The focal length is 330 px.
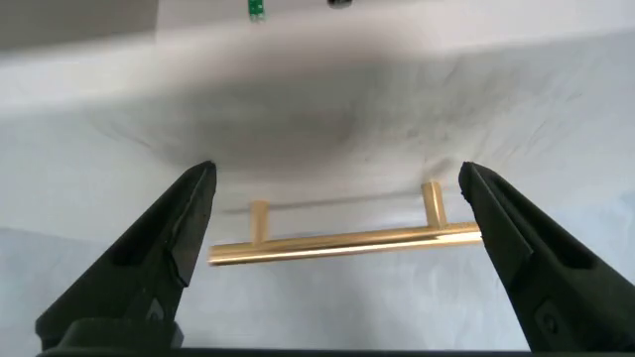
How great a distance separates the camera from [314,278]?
1.853 ft

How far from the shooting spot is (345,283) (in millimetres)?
560

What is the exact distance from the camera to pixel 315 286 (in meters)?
0.562

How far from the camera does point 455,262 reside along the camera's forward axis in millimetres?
535

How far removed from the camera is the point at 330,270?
567mm

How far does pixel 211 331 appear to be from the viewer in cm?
54.0

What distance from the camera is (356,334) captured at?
1.789 feet
